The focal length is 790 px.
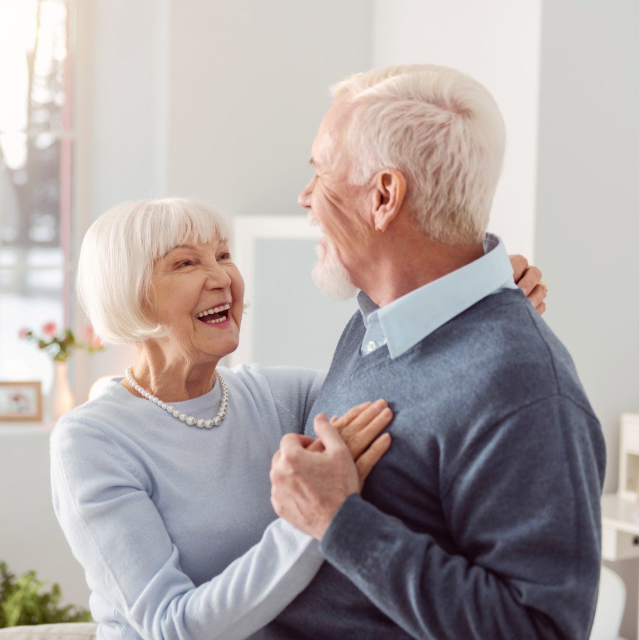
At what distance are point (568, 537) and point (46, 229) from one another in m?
3.67

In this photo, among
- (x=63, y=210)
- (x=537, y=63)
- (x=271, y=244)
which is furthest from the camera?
(x=63, y=210)

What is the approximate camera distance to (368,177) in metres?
1.21

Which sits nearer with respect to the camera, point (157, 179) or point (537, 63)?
point (537, 63)

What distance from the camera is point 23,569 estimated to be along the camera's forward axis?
376 centimetres

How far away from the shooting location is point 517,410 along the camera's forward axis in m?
1.02

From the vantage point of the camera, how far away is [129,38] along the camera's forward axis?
4.02m

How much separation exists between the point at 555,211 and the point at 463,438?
1981 millimetres

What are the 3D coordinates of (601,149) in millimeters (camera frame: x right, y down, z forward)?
(1034, -622, 2906)

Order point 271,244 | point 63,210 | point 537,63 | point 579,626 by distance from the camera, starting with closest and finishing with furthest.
point 579,626 < point 537,63 < point 271,244 < point 63,210

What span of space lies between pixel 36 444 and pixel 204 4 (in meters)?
2.20

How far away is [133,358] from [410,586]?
3.14 meters

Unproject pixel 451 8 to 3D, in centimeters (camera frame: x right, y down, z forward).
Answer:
(55, -128, 327)

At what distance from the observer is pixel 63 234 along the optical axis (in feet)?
13.6

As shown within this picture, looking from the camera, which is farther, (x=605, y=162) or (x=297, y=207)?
(x=297, y=207)

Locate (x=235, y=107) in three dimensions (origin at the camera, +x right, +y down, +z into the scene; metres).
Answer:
(-0.40, -1.01, 3.77)

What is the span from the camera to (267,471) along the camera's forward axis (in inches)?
58.1

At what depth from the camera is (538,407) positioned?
1.01 m

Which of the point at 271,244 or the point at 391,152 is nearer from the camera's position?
the point at 391,152

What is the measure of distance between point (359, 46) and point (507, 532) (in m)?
3.44

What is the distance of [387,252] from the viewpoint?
1.23 m

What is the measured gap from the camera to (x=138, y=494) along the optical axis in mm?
1276

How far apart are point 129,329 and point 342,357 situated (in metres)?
0.40
